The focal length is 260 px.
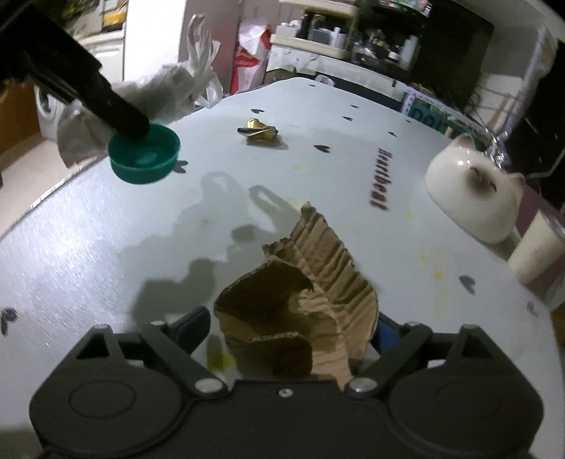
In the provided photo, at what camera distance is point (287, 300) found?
0.456 ft

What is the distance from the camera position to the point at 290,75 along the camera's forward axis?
925mm

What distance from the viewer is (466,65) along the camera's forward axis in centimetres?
85.2

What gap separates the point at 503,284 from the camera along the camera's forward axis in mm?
260

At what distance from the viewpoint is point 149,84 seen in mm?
133

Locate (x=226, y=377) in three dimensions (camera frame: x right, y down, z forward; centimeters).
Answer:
(-3.5, 7.4, 13.2)

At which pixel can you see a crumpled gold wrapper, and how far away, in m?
(260, 136), 0.354 m

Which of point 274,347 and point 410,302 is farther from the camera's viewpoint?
point 410,302

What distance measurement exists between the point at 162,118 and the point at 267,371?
0.17m

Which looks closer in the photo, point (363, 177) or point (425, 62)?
point (363, 177)

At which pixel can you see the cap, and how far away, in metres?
(145, 155), 0.145 metres

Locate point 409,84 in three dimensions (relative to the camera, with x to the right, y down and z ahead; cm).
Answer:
(47.5, -63.0, 81.2)

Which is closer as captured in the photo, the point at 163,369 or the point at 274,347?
the point at 163,369

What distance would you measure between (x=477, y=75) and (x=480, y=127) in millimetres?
483

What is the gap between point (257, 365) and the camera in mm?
133

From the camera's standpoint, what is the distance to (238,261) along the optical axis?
0.662 feet

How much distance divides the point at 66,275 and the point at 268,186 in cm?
21.8

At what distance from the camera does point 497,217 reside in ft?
0.91

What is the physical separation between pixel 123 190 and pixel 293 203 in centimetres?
18.1
